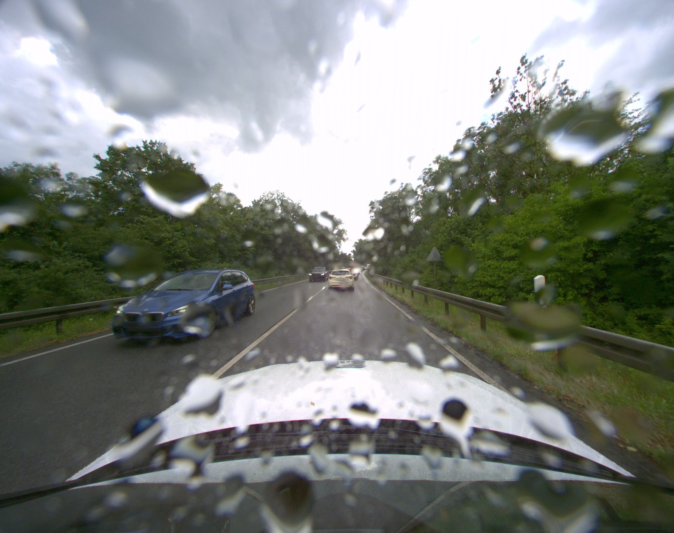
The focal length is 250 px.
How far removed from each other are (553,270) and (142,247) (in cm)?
1535

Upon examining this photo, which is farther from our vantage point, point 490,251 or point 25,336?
point 490,251

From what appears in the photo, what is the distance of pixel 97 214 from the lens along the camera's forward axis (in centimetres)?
1485

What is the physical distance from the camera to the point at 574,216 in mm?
6395

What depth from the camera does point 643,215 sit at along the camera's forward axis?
5.16 m

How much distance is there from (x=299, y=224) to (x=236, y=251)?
2255 cm

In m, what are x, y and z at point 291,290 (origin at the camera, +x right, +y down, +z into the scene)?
(-3.47, 1.75, 17.54)

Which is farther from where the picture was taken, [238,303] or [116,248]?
[116,248]

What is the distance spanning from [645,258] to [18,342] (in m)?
13.8

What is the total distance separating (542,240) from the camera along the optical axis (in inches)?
269

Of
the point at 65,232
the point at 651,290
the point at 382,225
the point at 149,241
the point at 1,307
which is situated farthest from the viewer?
the point at 382,225

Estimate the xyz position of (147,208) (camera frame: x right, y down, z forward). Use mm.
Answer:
(-12021, -3450, 15590)

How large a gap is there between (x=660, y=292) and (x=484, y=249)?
3.98 meters

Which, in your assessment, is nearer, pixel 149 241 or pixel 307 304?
pixel 307 304

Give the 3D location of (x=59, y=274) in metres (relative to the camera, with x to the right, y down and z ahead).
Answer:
(-8.10, 0.26, 7.23)

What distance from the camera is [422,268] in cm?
1713

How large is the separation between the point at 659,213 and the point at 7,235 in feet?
56.3

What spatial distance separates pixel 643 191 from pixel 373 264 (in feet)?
170

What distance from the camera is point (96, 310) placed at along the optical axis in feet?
22.1

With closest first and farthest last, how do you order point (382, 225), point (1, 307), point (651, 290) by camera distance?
point (651, 290)
point (1, 307)
point (382, 225)

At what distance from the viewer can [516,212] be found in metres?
7.96

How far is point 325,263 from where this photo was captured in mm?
76717

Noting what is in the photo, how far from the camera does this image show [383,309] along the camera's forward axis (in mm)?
9098
